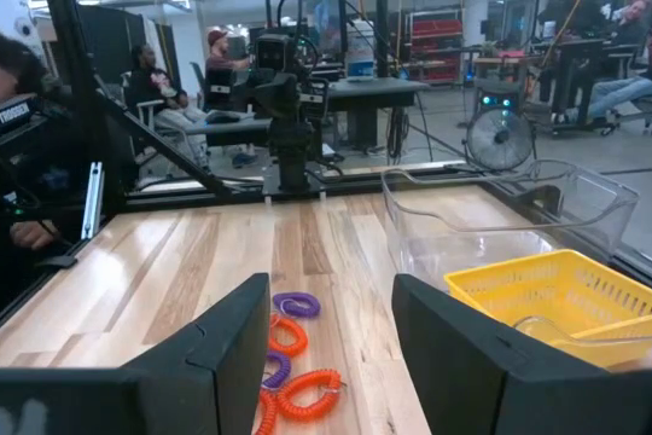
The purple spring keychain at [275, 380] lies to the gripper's left.
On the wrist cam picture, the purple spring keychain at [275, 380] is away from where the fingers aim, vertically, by 20 centimetres down.
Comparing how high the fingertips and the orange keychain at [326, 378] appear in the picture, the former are higher.
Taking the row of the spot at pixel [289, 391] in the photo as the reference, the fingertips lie above it.
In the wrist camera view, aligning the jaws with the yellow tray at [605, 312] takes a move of 29 centimetres to the right and 16 centimetres down.
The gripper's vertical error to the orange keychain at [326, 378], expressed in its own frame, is 20 centimetres down.
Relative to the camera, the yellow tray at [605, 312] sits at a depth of 37 centimetres.
